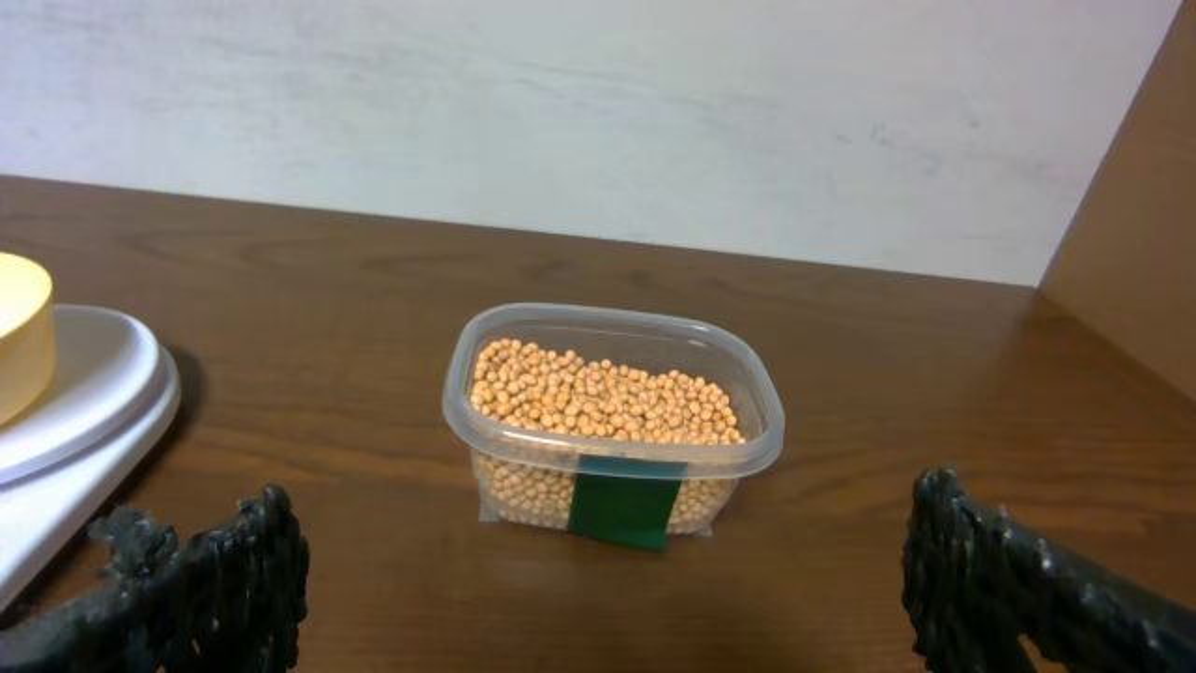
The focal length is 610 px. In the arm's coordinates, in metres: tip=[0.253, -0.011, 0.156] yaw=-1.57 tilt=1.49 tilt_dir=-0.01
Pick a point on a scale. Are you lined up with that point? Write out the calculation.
Scale: pixel (77, 440)
Where the gripper would land if it went straight down: below the picture
Offset right in the picture: about -0.218 m
Offset up in the picture: about 0.143 m
Picture right, in the arm's axes = (cos(yaw), sin(yaw)) = (cos(-1.57), sin(-1.57)) = (0.001, -1.000)
Picture up, in the arm's axes = (-sin(yaw), cos(yaw)) = (1.000, 0.001)
Move = offset right * picture right + offset up * picture up = -0.218 * (0.001, -1.000) + 0.143 * (1.000, 0.001) = (0.143, 0.218) m
Goal = tip + move = (0.253, -0.011) + (0.143, 0.218) = (0.396, 0.207) m
Length of the move = sqrt(0.143^2 + 0.218^2) = 0.261 m
Lined up (within 0.02 m)? 0.261 >= 0.02, so no
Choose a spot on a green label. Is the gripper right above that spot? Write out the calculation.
Green label: pixel (621, 511)
Where the gripper would land if it went straight down: below the picture
Offset right in the picture: about 0.027 m
Offset up in the picture: about 0.136 m
Picture right, in the arm's axes = (cos(yaw), sin(yaw)) = (cos(-1.57), sin(-1.57)) = (0.001, -1.000)
Picture up, in the arm's axes = (-sin(yaw), cos(yaw)) = (1.000, 0.001)
Move = offset right * picture right + offset up * picture up = 0.027 * (0.001, -1.000) + 0.136 * (1.000, 0.001) = (0.136, -0.027) m
Goal = tip + move = (0.253, -0.011) + (0.136, -0.027) = (0.389, -0.038) m
Length of the move = sqrt(0.136^2 + (-0.027)^2) = 0.139 m
Lined up (within 0.02 m)? 0.139 >= 0.02, so no
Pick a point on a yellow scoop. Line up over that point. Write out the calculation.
Yellow scoop: pixel (27, 288)
Where the gripper would land if it went straight down: below the picture
Offset right in the picture: about -0.252 m
Offset up in the picture: about 0.181 m
Picture right, in the arm's axes = (cos(yaw), sin(yaw)) = (cos(-1.57), sin(-1.57)) = (0.001, -1.000)
Picture up, in the arm's axes = (-sin(yaw), cos(yaw)) = (1.000, 0.001)
Move = offset right * picture right + offset up * picture up = -0.252 * (0.001, -1.000) + 0.181 * (1.000, 0.001) = (0.181, 0.252) m
Goal = tip + move = (0.253, -0.011) + (0.181, 0.252) = (0.434, 0.241) m
Length of the move = sqrt(0.181^2 + 0.252^2) = 0.310 m
Lined up before the move (within 0.02 m)? 0.310 >= 0.02, so no
